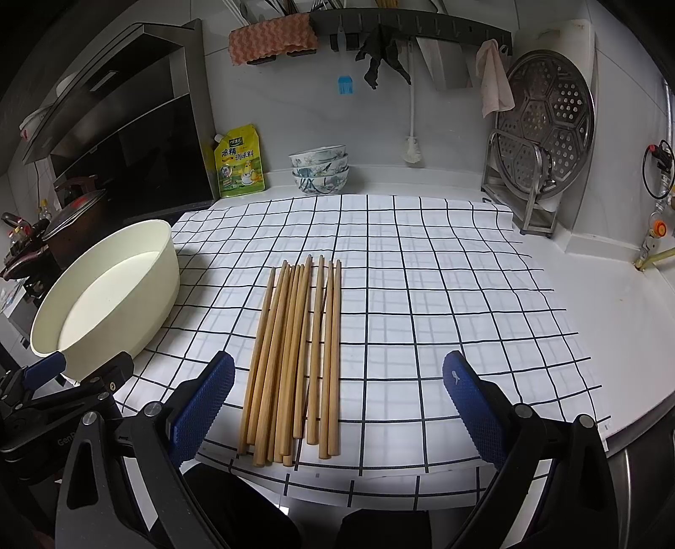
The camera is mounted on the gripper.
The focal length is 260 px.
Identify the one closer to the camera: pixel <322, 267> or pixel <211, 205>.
pixel <322, 267>

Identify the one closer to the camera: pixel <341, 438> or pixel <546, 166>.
pixel <341, 438>

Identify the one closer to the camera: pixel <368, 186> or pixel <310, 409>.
pixel <310, 409>

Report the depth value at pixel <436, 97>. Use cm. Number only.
43.0

